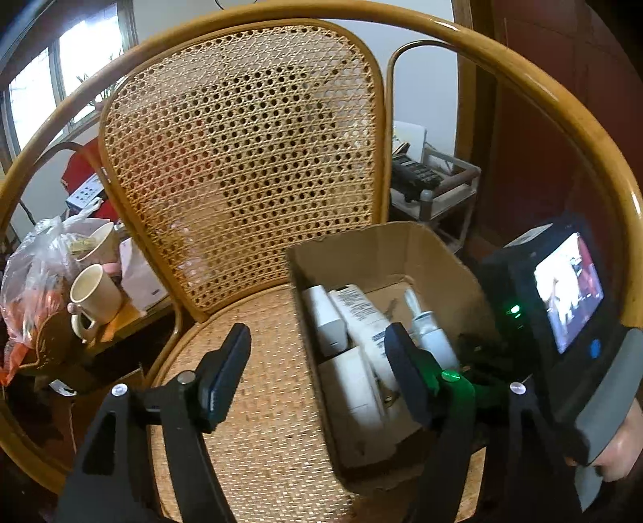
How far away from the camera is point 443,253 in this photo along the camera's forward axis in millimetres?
243

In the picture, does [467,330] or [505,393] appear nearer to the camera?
[505,393]

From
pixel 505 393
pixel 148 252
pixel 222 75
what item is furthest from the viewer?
pixel 148 252

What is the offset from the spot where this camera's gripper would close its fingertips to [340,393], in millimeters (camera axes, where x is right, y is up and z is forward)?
(20, -84, 73)

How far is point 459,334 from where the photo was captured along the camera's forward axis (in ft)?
0.76

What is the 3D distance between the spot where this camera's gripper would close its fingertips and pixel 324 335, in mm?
122

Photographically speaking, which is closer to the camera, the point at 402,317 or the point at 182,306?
the point at 402,317

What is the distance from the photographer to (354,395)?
0.20 m

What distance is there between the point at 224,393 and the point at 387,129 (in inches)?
12.91

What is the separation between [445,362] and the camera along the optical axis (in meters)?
0.21

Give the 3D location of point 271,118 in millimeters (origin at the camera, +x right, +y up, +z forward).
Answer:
(-56, 174, 258)

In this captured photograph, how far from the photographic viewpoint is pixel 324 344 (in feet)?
0.83

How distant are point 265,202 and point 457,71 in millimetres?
811

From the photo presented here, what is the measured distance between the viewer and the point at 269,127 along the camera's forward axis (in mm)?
265

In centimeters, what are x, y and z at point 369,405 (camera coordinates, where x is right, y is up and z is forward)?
(4.4, -12.3, 18.6)

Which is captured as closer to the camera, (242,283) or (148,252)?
(148,252)

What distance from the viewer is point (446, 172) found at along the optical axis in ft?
2.67

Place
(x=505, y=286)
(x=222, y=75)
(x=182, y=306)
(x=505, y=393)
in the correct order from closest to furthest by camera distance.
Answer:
(x=505, y=393)
(x=505, y=286)
(x=222, y=75)
(x=182, y=306)

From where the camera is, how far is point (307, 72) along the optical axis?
9.31 inches

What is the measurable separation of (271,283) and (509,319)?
341mm

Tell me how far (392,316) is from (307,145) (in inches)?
9.47

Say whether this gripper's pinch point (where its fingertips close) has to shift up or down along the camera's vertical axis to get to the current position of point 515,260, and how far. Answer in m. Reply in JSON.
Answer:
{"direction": "up", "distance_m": 0.036}

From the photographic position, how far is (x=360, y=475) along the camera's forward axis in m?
0.16

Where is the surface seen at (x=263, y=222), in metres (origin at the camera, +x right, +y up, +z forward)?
(-0.074, 0.055, 0.325)

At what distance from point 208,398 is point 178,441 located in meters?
0.02

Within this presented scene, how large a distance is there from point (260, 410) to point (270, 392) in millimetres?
26

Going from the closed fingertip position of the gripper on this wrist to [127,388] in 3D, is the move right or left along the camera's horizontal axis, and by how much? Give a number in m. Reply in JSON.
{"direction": "left", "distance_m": 0.069}
